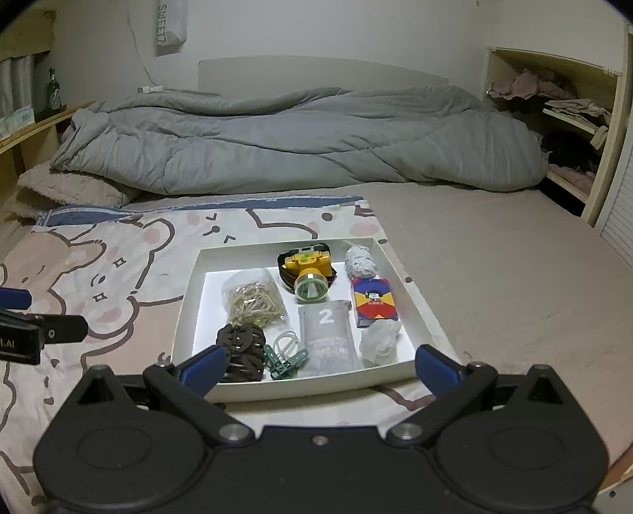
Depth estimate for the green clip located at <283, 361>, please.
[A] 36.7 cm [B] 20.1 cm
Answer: A
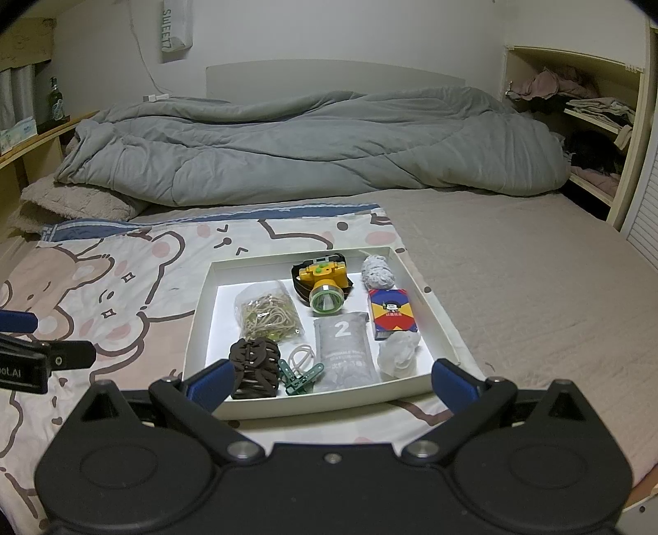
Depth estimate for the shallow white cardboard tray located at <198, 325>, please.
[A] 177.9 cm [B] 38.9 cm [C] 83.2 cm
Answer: B
